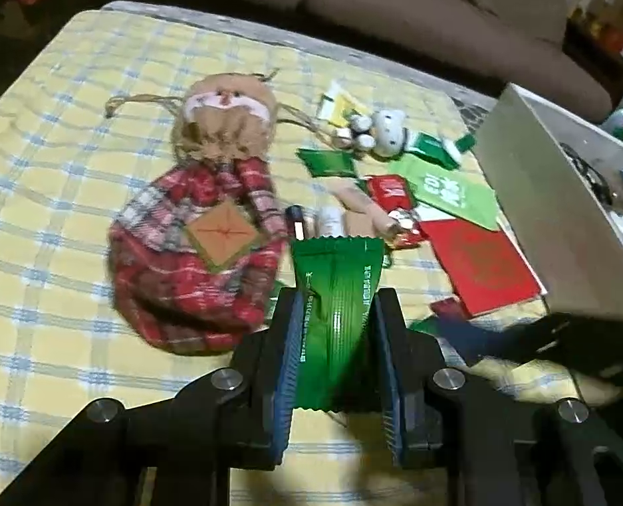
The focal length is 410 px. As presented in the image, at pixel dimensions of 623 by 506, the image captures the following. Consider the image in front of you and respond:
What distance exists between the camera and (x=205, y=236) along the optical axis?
23.9cm

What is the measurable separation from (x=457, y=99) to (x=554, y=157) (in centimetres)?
28.2

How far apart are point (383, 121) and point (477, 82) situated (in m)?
0.913

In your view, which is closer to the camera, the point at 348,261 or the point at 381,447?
the point at 348,261

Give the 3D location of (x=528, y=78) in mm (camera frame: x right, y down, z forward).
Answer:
(700, -546, 1100)

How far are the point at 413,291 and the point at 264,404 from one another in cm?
24.3

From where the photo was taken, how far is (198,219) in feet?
0.804

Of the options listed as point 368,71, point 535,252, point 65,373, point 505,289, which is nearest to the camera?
point 65,373

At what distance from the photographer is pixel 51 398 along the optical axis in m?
0.176

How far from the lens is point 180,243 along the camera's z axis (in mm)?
235

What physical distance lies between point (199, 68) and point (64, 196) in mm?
219

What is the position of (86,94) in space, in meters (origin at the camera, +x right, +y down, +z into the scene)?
(-0.204, -0.134, 0.308)

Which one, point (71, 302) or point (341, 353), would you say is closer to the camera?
point (341, 353)

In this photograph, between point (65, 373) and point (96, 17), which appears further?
point (96, 17)

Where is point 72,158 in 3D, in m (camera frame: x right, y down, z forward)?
(-0.178, -0.064, 0.261)

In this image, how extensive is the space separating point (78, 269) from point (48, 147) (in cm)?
11.2

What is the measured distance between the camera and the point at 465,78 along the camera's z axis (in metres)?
1.072

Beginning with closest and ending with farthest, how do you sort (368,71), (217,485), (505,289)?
(217,485) → (505,289) → (368,71)

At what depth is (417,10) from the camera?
3.110 feet

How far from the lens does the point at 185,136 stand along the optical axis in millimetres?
283

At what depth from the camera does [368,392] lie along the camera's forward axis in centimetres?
11.5

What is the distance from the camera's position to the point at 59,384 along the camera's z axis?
0.599 feet

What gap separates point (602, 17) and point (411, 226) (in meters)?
2.200
